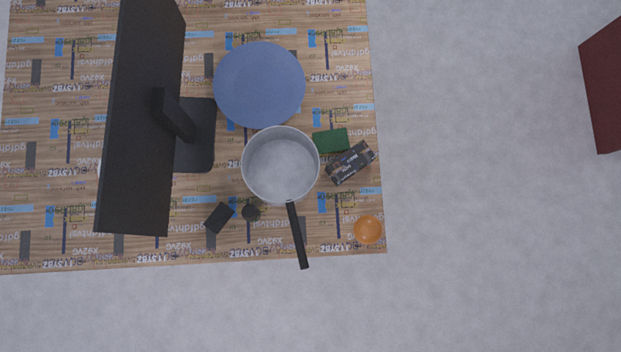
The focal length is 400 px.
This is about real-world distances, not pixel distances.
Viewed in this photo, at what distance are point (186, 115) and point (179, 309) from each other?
1150mm

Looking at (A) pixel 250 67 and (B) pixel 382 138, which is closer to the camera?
(A) pixel 250 67

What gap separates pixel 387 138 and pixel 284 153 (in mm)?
1006

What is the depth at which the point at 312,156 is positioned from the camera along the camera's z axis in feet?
3.70

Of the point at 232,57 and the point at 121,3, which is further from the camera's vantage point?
the point at 232,57

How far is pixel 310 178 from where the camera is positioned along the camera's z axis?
1127 mm

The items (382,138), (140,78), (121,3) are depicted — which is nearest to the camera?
(121,3)

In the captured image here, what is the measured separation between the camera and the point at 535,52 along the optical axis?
213.2 centimetres

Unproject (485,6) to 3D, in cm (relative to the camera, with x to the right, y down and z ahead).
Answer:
(93.9, -91.2, 216.9)

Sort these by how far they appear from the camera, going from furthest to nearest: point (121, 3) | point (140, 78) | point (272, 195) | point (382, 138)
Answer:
point (382, 138)
point (272, 195)
point (140, 78)
point (121, 3)

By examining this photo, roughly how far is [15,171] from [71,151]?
0.15 meters

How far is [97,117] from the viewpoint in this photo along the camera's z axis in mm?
1141

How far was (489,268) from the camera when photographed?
192.9 cm

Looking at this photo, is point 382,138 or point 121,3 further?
point 382,138

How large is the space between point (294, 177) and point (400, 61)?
4.112 ft

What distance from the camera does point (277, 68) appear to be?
46.47 inches

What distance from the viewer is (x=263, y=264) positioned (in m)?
1.90

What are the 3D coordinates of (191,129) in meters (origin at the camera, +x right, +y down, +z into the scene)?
(-0.322, -0.126, 1.093)

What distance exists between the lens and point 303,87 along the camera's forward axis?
45.44 inches

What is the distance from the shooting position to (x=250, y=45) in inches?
46.17

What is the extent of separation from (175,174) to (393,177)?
1.17 m

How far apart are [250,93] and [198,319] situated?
1.17 metres

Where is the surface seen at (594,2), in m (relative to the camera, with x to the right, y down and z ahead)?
(1.544, -0.942, 2.195)
